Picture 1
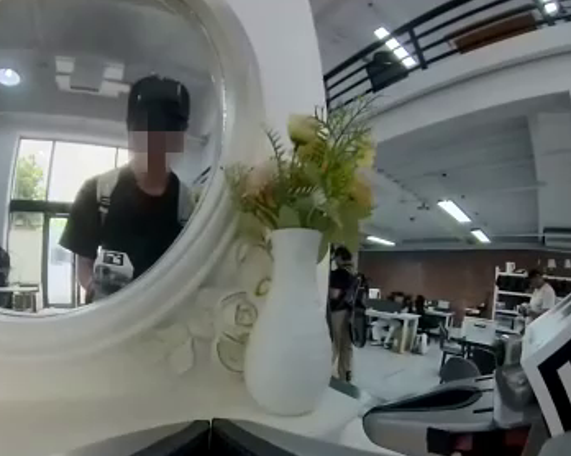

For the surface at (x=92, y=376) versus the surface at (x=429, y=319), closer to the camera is the surface at (x=92, y=376).
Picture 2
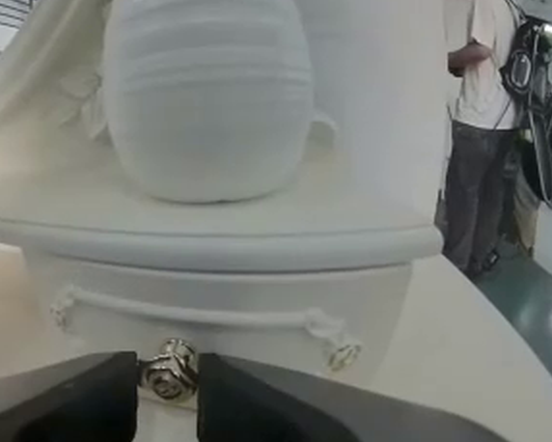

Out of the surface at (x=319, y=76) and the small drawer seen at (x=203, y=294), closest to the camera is the small drawer seen at (x=203, y=294).
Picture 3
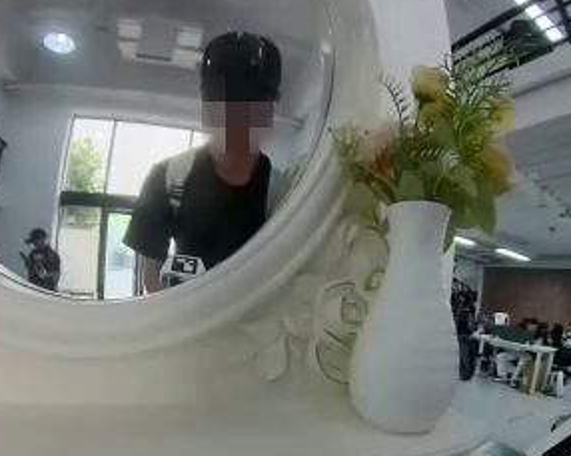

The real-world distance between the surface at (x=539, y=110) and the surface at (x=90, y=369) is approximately 2.8 metres.
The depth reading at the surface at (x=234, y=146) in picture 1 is 0.3 metres.
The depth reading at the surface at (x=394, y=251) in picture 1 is 5.2 metres.
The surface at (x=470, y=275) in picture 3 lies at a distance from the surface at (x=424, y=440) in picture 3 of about 4.8 metres.
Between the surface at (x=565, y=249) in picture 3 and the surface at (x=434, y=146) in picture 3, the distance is 5.2 metres.
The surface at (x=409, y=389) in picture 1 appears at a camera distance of 2.7 metres.
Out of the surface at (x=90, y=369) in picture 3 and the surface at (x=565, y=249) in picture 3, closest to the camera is the surface at (x=90, y=369) in picture 3.
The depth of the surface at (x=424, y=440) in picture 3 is 0.2 metres.
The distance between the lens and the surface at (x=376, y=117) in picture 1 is 2.6 metres.
